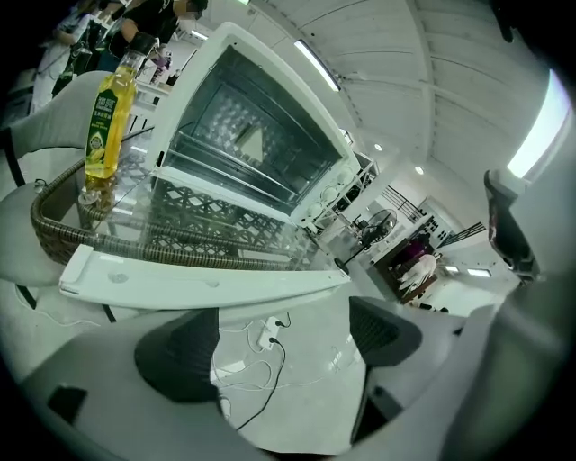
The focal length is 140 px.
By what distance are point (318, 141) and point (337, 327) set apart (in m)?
1.491

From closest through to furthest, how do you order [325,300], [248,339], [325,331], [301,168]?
[301,168]
[248,339]
[325,331]
[325,300]

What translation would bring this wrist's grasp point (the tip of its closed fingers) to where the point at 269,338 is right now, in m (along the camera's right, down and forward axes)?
(-0.096, 0.556, 0.552)

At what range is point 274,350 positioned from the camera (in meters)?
0.633

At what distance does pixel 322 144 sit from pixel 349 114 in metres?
3.642

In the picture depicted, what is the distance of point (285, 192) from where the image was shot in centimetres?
38.1

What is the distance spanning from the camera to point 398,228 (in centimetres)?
532.7

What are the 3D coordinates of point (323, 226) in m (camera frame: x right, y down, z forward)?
(0.914, -0.148, 3.124)

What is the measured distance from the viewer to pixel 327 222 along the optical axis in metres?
3.079

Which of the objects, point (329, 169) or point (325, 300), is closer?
point (329, 169)

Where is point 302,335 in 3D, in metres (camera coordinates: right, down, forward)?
(0.130, 0.745, 0.838)

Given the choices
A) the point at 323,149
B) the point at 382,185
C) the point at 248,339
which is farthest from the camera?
the point at 382,185

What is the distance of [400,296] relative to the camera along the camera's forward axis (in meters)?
2.998

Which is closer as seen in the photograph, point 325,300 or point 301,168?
point 301,168

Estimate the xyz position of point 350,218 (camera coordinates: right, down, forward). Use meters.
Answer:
(1.381, -0.303, 2.671)

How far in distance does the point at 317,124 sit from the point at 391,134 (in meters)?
3.581

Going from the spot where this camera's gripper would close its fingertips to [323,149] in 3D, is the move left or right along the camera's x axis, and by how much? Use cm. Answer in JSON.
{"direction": "right", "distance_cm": 9.0}

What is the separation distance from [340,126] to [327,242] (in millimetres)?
3454

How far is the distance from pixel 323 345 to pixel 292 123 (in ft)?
4.356

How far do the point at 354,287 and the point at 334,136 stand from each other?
100.66 inches

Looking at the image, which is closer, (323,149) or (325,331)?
(323,149)

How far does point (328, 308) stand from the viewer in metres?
1.293

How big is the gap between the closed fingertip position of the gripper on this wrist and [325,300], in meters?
1.496

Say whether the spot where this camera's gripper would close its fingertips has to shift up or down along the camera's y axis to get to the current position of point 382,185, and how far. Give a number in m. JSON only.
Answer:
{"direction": "up", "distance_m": 1.022}

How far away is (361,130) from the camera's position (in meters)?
2.693

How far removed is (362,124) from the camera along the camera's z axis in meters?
2.651

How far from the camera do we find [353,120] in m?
2.533
